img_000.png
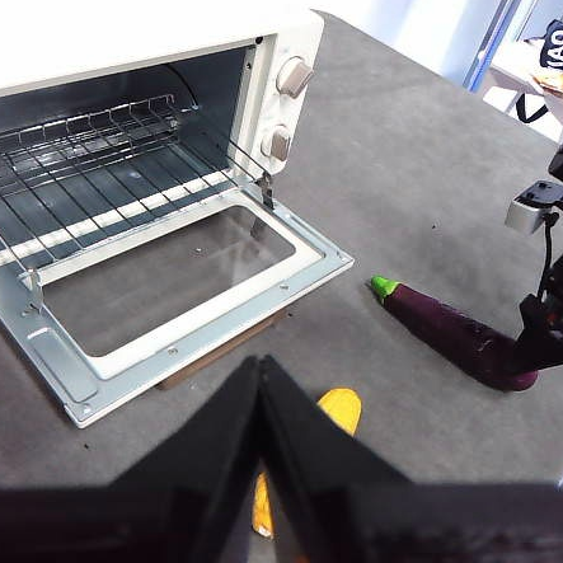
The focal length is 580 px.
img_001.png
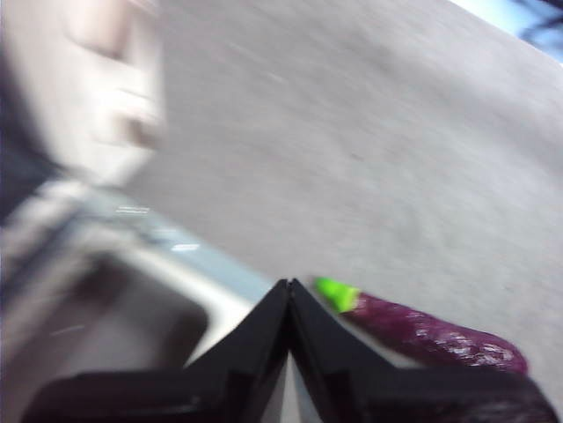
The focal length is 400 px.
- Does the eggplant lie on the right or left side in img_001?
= right
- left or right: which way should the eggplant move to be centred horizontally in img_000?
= left
